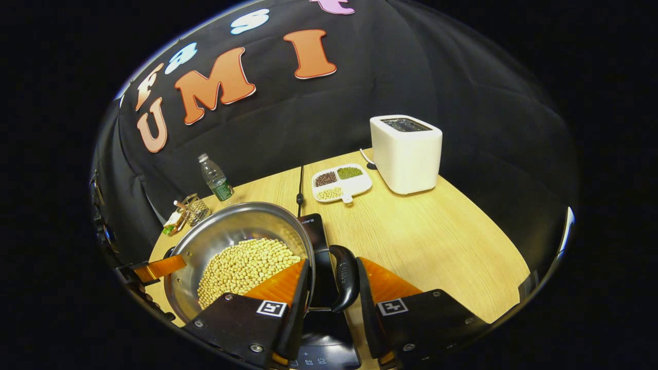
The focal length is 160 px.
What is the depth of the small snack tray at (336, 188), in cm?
41.8
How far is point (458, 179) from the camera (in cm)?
62.6
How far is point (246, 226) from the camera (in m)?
0.243
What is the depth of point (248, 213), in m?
0.235
